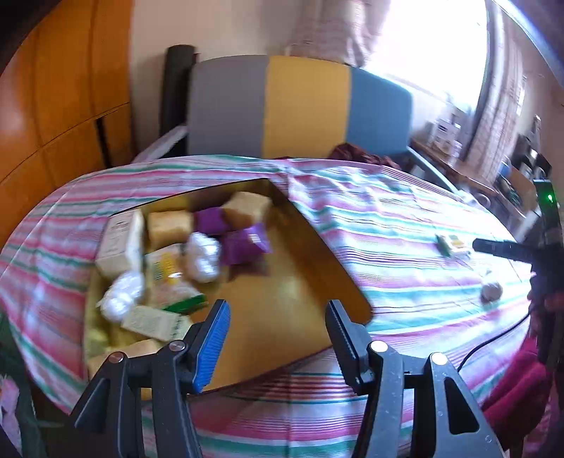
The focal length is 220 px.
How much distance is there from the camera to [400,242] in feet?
1.121

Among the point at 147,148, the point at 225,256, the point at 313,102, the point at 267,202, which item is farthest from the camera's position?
the point at 313,102

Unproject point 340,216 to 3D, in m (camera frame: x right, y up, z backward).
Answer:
(0.109, 0.051, -0.363)

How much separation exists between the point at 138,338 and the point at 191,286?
0.083m

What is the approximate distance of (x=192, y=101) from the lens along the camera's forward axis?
2.600 feet

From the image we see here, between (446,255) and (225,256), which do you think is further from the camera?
(446,255)

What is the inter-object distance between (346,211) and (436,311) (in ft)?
0.771

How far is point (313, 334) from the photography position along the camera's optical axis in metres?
0.218

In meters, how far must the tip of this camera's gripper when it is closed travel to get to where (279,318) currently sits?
0.110

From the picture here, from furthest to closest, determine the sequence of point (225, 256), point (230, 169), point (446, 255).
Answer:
point (230, 169) → point (446, 255) → point (225, 256)

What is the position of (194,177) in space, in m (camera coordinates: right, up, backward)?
(-0.185, 0.153, -0.441)

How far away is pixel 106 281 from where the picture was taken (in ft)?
0.701

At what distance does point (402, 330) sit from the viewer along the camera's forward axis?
8.59 inches

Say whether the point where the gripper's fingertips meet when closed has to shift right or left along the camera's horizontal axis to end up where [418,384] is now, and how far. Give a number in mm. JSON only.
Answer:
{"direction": "right", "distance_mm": 53}

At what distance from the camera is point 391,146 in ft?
2.949

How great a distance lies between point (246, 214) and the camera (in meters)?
0.284

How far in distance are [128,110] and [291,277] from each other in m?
1.410

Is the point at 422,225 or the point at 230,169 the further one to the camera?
the point at 230,169

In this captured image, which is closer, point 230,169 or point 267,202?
point 267,202

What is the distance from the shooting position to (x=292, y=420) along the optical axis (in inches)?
5.85

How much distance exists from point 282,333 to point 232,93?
3.226 ft

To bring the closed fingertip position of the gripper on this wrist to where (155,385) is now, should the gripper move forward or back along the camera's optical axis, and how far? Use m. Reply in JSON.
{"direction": "back", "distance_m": 0.080}

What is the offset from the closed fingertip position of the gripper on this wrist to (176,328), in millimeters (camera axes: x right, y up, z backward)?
(-93, -41, -44)

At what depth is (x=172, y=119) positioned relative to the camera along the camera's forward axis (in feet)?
2.846

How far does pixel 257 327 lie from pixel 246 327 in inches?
0.46

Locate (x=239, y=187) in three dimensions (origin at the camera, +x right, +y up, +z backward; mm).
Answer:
(-60, 93, -335)

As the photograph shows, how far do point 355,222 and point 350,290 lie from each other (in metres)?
0.187
